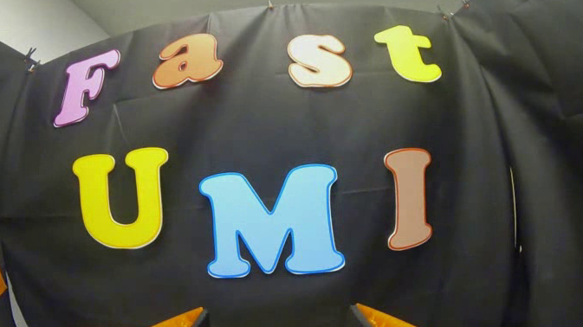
Between the surface at 73,121 and the surface at 448,41, the one closer to the camera is the surface at 73,121.
In camera coordinates, the surface at 416,257 has a depth of 638 millimeters.
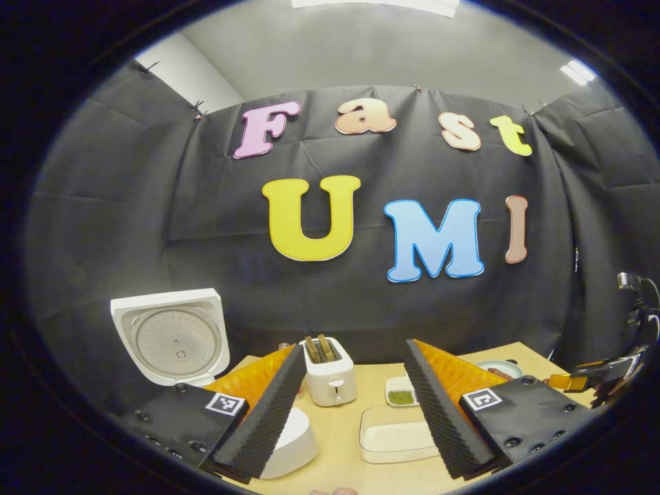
Between the surface at 499,196 and the toaster seen at 330,371, the one closer to the camera is the toaster seen at 330,371.
In camera coordinates, the surface at 210,353 has a depth of 420 millimeters.
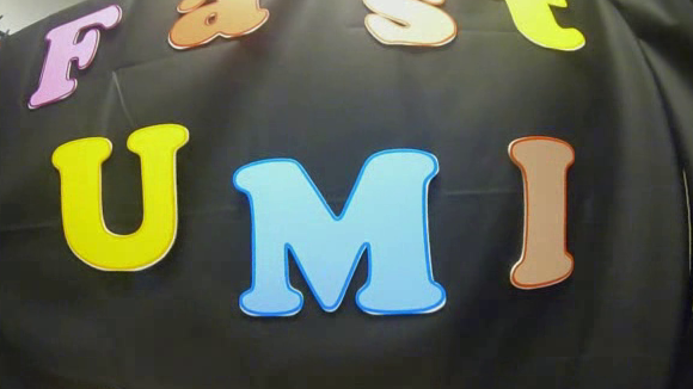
In camera coordinates, the surface at 404,48 has a depth of 704 millimeters.
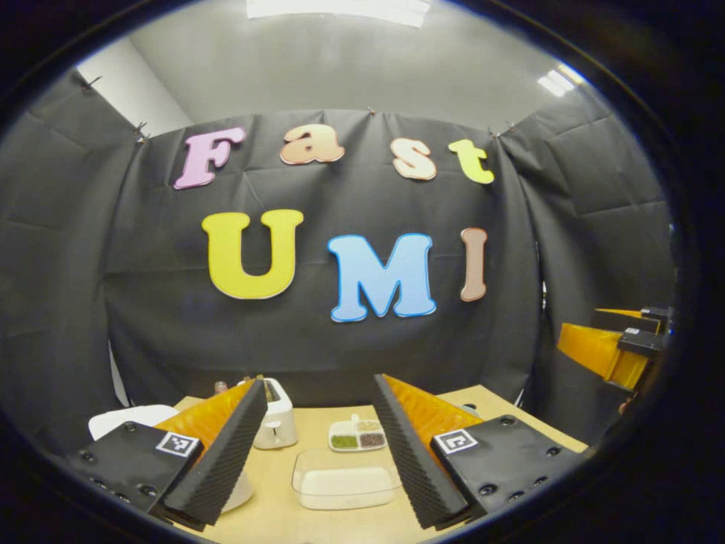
In camera coordinates, the surface at 158,242 has a depth of 660 millimeters.
